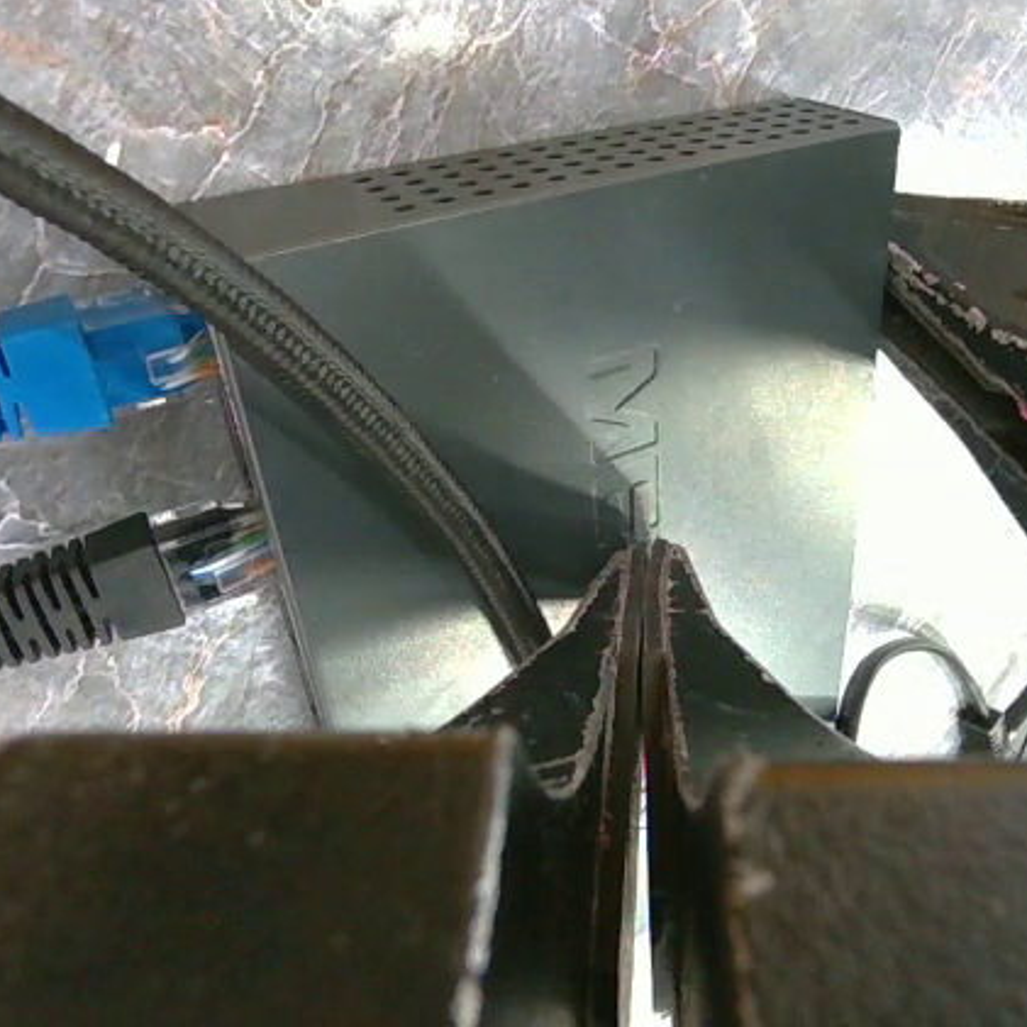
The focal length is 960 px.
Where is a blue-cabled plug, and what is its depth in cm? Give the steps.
Location: (52, 367)
Edges: (20, 307), (39, 435)
Size in the image = √((39 - 20)² + (435 - 307)²) = 129 px
Actual size ≈ 1.4 cm
Distance from the camera = focal length · actual size / size in the image = 960 · 1.4 / 129 = 10.4 cm
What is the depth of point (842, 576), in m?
0.182
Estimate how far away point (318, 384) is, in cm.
10.6
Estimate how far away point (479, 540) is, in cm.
12.9
